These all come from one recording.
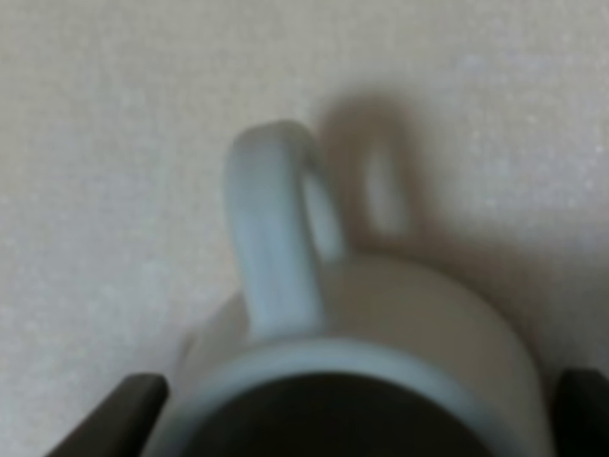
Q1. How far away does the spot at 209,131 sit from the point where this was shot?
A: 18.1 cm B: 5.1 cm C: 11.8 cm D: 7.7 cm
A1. C

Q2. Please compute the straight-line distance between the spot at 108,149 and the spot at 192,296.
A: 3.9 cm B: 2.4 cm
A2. B

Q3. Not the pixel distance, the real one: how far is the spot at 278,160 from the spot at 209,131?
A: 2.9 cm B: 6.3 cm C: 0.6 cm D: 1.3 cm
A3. A

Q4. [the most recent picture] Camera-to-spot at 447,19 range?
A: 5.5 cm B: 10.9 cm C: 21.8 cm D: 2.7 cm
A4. B

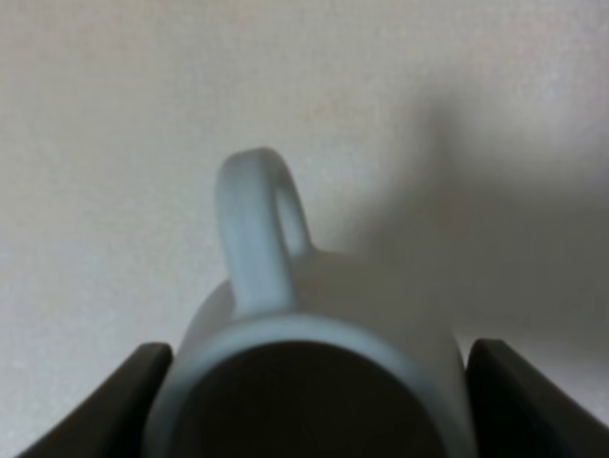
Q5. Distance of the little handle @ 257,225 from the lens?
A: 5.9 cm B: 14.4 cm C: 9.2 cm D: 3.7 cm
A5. C

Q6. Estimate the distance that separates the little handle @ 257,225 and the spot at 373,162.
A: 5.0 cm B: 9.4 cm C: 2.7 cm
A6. B

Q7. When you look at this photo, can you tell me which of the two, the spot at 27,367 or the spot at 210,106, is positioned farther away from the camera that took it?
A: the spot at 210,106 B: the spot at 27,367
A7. B

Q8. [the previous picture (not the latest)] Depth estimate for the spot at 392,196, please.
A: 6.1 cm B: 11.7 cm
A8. B

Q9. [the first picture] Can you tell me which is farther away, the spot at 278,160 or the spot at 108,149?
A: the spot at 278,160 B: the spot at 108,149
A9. B

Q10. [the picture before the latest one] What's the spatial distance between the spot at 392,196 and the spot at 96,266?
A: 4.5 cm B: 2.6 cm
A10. A

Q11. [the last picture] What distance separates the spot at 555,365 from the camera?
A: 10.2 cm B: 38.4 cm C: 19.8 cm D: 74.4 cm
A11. C

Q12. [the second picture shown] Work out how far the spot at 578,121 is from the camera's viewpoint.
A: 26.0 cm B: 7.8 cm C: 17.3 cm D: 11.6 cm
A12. C

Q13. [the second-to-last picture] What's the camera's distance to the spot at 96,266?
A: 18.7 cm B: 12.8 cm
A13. B

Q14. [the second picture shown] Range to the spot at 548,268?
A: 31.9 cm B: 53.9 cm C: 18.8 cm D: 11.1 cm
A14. C

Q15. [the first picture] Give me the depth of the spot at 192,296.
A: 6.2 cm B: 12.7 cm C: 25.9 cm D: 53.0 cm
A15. B

